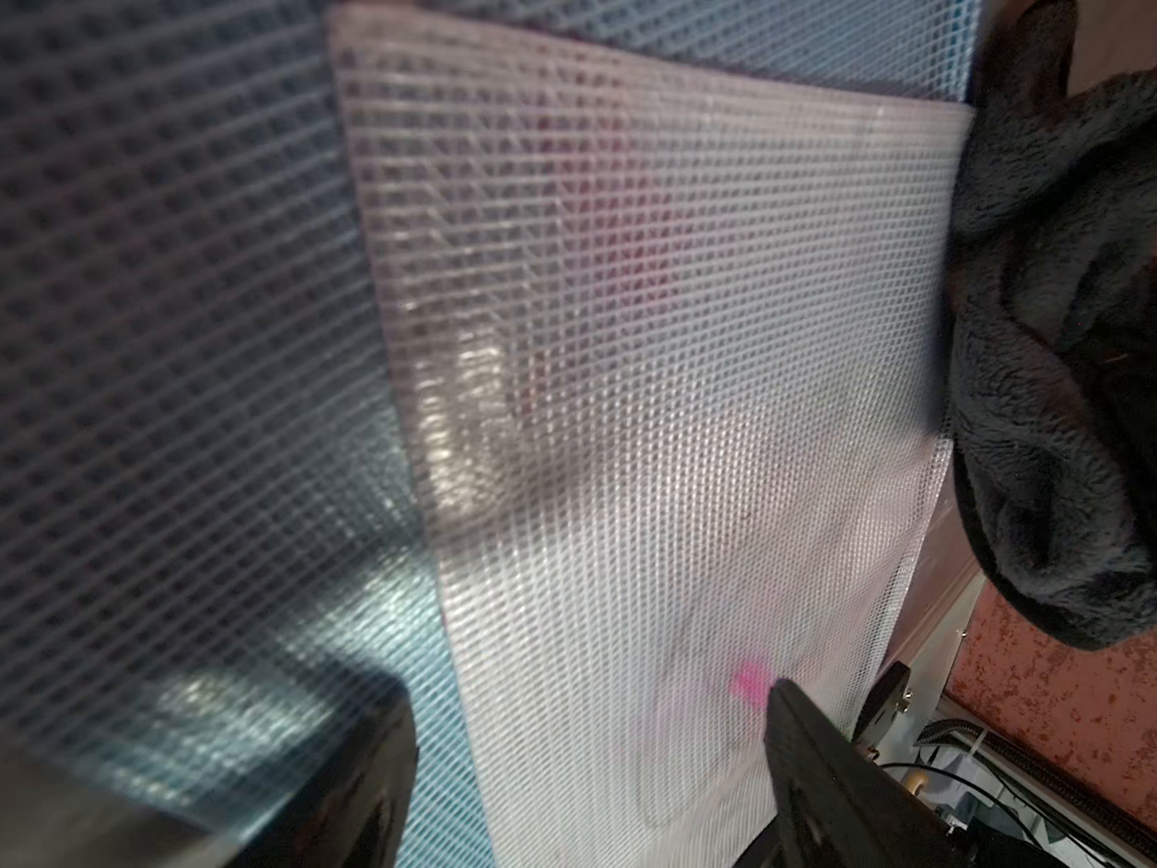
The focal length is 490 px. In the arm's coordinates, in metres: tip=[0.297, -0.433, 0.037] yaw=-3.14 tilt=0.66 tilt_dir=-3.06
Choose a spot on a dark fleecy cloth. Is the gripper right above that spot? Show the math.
Dark fleecy cloth: at (1076, 173)
Spot straight below the gripper: (533, 633)
Offset right in the picture ≈ 0.180 m
Offset up in the picture ≈ 0.092 m
Picture right, in the arm's axes = (cos(yaw), sin(yaw)) = (cos(-3.14), sin(-3.14)) = (-1.000, -0.002)
Picture up, in the arm's axes = (-sin(yaw), cos(yaw)) = (0.002, -1.000)
Move = offset right × picture right + offset up × picture up = 0.180 × (-1.000, -0.002) + 0.092 × (0.002, -1.000) = (-0.180, -0.092) m
Target = tip + move = (0.297, -0.433) + (-0.180, -0.092) = (0.117, -0.525) m
Length of the move = √((-0.180)² + (-0.092)²) = 0.202 m
Lined up (within 0.02 m)? 0.202 ≥ 0.02, so no
